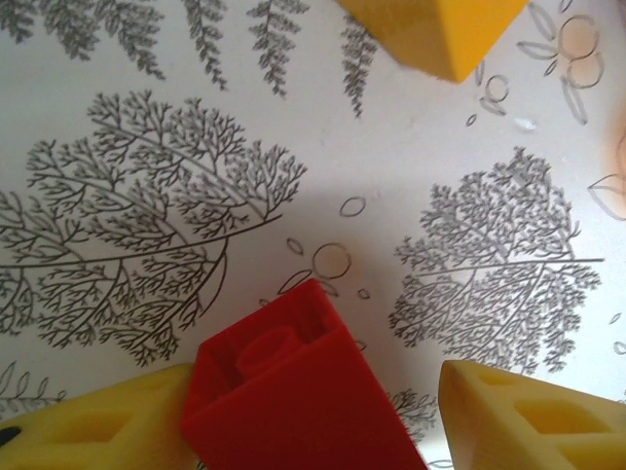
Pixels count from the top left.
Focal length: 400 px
Q: In this picture, how far from the camera is the orange-yellow plastic block at (436, 22)?
A: 7.0 centimetres
Q: Do you think the fern-printed tablecloth at (189, 191) or the small red plastic brick at (293, 396) is closer to the camera?
A: the small red plastic brick
Q: For this image, determine the depth of the spot at (12, 428).
A: 6.5 centimetres
Q: Give me the range from the camera to the spot at (492, 386).
A: 7.6 centimetres
